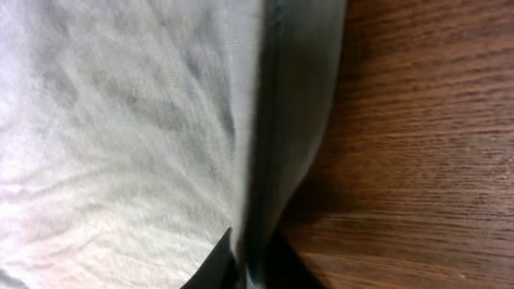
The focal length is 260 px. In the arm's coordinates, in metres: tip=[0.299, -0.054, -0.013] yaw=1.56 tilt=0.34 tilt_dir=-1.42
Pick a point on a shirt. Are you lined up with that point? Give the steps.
Shirt: at (120, 120)
Going straight down, the gripper lands at: (256, 233)
Error right in the image ≈ -0.057 m
Error up in the image ≈ 0.036 m
Image right, in the arm's axes = (cos(yaw), sin(yaw)) = (cos(1.56), sin(1.56)) = (0.011, 1.000)
Image up, in the arm's axes = (-sin(yaw), cos(yaw)) = (-1.000, 0.011)
Move = error right · image right + error up · image up = -0.057 · (0.011, 1.000) + 0.036 · (-1.000, 0.011) = (-0.037, -0.057) m
New position = tip + move = (0.299, -0.054) + (-0.037, -0.057) = (0.262, -0.111) m
Length of the move = √((-0.037)² + (-0.057)²) = 0.068 m
Lined up (within 0.02 m)? 0.068 ≥ 0.02, so no
